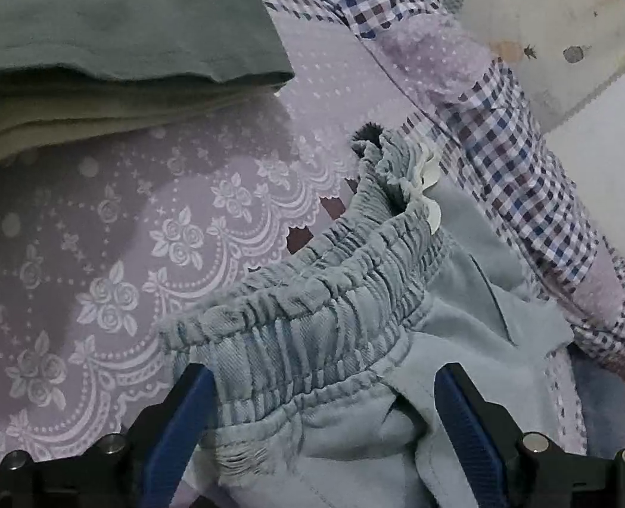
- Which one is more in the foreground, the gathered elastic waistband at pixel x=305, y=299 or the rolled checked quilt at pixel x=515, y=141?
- Going with the gathered elastic waistband.
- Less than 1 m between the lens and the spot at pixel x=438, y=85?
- yep
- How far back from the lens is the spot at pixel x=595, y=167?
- Approximately 107.9 cm.
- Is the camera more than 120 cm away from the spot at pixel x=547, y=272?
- nope
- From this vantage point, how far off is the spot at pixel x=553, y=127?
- Approximately 109.5 cm.
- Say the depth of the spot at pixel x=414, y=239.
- Looks like 20.5 cm.
